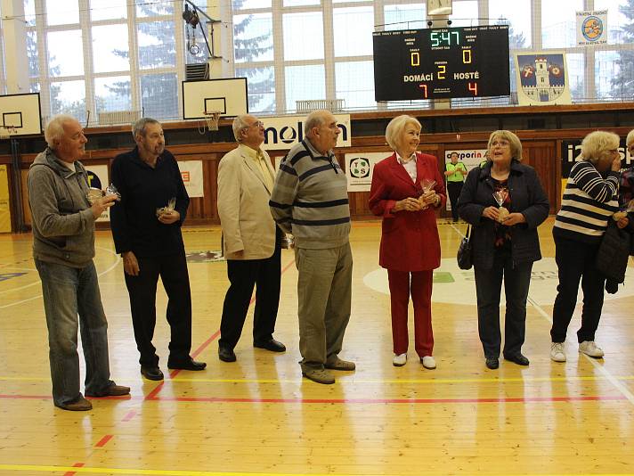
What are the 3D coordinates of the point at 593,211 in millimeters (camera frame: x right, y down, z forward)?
(1883, -179, 4208)

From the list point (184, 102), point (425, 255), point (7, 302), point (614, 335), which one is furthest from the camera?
point (184, 102)

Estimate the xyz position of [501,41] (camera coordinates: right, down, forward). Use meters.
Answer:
(4.01, -4.26, 13.42)

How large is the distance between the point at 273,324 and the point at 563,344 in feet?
7.26

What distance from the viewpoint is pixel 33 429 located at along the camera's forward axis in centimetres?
353

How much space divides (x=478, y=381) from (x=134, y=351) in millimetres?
2747

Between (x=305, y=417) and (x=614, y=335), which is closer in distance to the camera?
(x=305, y=417)

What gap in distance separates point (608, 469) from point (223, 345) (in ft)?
9.12

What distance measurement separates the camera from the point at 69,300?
3.64m

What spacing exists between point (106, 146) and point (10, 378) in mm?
13114

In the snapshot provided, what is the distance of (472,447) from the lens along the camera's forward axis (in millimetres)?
3105

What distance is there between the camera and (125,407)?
12.4ft

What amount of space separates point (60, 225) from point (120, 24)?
648 inches

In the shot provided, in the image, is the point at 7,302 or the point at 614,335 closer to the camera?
the point at 614,335

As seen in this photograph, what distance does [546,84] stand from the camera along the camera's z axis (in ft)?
50.8

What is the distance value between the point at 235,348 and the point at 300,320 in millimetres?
1135

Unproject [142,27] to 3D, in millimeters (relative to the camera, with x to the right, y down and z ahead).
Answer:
(-5094, -6132, 18061)

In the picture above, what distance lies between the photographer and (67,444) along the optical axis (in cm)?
330

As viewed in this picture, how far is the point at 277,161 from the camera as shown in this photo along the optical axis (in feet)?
51.9

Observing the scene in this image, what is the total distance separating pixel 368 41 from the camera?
17242mm

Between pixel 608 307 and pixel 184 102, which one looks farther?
pixel 184 102

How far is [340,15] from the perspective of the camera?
17.3m

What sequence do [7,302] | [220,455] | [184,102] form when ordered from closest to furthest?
1. [220,455]
2. [7,302]
3. [184,102]
